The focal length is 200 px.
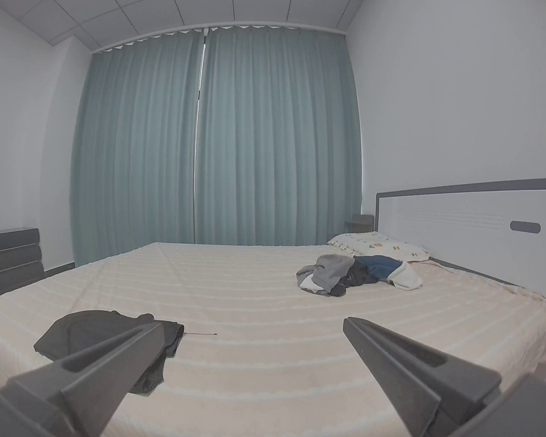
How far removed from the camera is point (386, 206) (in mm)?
1548

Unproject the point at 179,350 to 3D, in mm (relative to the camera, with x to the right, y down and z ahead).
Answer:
(-193, 282, 339)

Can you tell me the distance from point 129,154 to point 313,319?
2.226m

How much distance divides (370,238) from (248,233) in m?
1.066

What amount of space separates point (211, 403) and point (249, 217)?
1.683m

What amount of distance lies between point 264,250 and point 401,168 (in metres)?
1.235

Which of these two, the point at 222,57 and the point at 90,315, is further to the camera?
the point at 222,57

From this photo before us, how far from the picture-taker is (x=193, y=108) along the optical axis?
69.28 inches

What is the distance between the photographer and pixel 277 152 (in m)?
1.872

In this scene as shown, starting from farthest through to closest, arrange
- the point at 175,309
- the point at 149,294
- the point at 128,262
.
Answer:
1. the point at 128,262
2. the point at 149,294
3. the point at 175,309

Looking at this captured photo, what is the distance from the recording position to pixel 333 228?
200.7cm

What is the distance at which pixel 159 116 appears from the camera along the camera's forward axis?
1.725m

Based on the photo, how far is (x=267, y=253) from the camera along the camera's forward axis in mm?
1327

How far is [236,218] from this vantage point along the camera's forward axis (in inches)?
73.15

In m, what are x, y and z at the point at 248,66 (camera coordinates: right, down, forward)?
(-0.222, -1.628, 1.807)

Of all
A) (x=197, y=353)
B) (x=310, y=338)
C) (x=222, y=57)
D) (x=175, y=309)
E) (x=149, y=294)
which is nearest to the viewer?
(x=197, y=353)

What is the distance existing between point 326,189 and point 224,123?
120.2 cm

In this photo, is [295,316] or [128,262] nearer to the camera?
[295,316]

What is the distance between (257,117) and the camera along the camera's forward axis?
183.5 centimetres

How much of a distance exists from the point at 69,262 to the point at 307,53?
12.110 ft

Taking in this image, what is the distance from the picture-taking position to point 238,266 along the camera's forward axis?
3.297ft

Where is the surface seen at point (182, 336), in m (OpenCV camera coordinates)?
(-0.208, 0.279, 0.392)

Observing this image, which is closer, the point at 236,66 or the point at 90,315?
the point at 90,315
